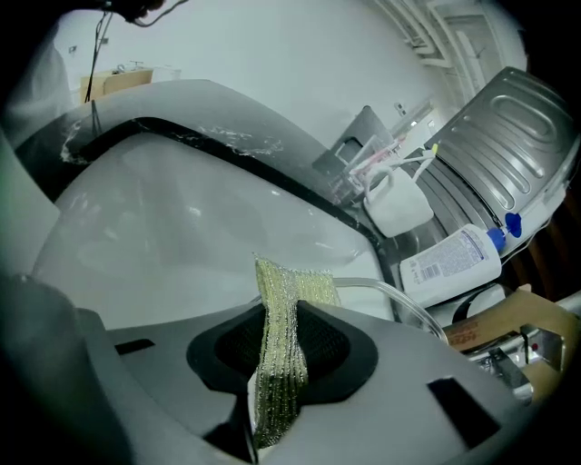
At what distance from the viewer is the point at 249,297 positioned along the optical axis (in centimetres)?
13.8

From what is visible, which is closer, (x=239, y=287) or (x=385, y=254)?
(x=239, y=287)

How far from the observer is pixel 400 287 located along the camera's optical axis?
158 millimetres

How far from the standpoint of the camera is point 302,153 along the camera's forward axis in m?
0.180

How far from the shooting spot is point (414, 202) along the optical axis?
0.155m

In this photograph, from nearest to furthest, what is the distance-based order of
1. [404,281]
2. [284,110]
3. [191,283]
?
[191,283] → [404,281] → [284,110]

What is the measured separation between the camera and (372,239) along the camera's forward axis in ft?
0.618

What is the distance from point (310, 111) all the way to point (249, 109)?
170.9cm

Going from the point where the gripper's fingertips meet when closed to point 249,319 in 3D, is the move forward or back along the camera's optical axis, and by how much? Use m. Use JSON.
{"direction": "back", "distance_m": 0.032}

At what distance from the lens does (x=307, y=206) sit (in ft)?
0.469

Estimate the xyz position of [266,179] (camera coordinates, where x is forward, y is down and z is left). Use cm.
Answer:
(11.7, -4.7, 2.0)

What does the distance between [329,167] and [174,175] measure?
0.722 ft

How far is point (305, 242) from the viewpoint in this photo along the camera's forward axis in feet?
0.533

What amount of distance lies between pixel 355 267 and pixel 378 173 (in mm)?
144

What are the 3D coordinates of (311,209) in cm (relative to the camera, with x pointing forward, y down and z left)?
(14.6, -2.5, -2.5)

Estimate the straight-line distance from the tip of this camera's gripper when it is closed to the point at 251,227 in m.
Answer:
0.072

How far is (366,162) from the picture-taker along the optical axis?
24.7 centimetres

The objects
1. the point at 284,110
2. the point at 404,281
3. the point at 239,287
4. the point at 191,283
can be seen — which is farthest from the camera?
the point at 284,110

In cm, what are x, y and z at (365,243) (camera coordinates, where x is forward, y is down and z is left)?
(19.5, 1.8, -11.8)

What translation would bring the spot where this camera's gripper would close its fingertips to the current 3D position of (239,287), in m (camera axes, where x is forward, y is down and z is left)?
(0.031, 0.007, 0.047)

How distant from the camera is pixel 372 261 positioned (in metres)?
0.183

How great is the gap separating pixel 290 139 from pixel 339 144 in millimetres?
1724

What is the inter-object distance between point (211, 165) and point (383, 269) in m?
0.235

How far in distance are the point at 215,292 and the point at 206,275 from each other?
0.020m

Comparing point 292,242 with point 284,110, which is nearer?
point 292,242

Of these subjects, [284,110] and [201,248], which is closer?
[201,248]

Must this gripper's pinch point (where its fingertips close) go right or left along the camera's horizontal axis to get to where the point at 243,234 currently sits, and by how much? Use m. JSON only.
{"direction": "left", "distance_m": 0.039}
